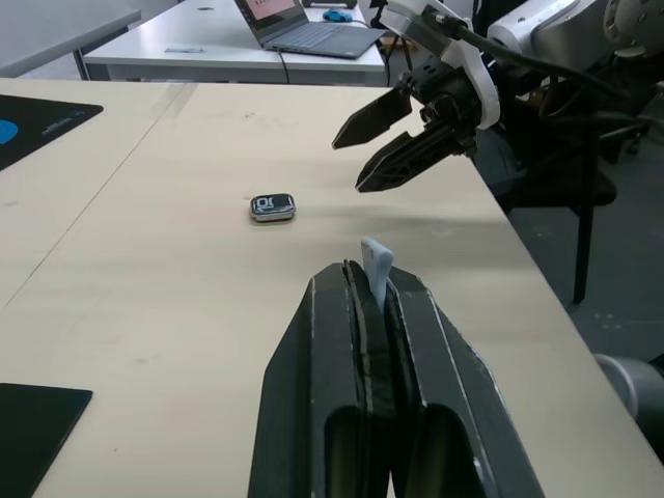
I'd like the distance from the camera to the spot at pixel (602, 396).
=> 26.1 cm
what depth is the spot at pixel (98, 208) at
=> 41.1 cm
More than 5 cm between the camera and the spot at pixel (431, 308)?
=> Yes
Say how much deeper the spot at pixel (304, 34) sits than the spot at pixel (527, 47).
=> 69.7 cm
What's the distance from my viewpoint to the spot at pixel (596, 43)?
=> 28.4 cm
